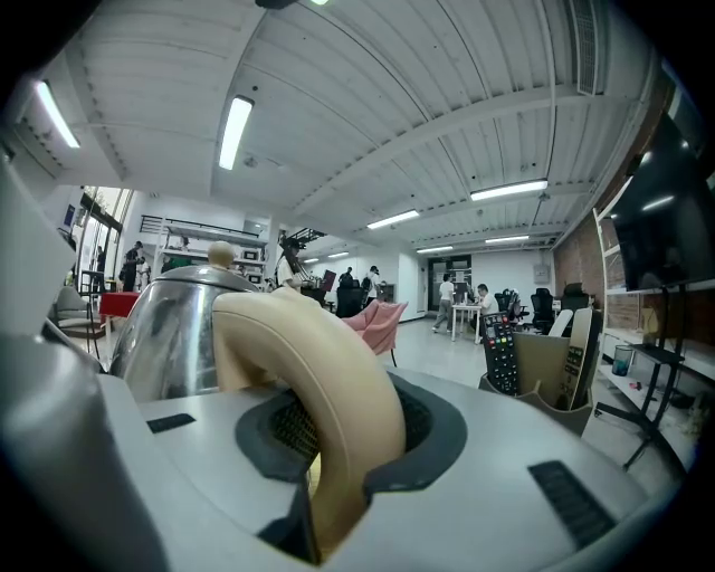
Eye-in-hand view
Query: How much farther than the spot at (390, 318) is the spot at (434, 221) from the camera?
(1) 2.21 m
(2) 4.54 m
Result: 1
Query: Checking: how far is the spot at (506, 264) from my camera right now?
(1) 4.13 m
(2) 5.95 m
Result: 1
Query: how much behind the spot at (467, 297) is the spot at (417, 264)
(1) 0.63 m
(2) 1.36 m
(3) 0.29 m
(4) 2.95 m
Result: 2
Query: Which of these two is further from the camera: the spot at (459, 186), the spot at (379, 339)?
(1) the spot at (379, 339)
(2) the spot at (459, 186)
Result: 2
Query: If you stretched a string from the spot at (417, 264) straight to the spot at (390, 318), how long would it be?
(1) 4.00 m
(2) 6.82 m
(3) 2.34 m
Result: 1
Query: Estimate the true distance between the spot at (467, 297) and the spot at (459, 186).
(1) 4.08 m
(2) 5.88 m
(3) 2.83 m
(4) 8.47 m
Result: 3
